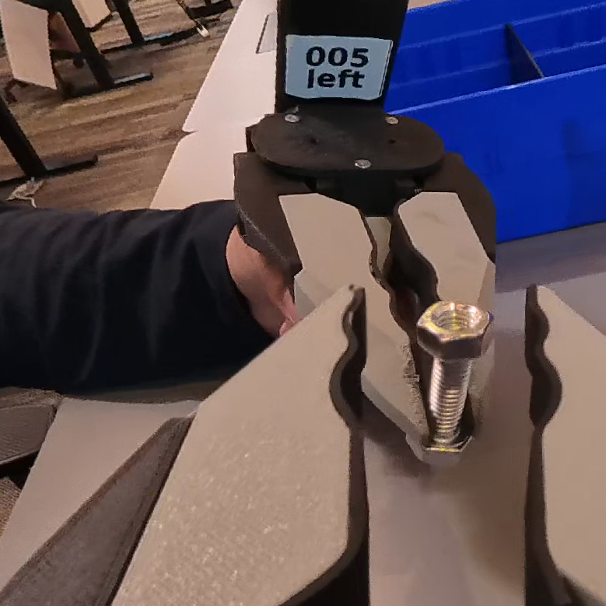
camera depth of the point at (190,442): 94 millimeters
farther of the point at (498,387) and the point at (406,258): the point at (498,387)
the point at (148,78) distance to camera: 4279 millimeters
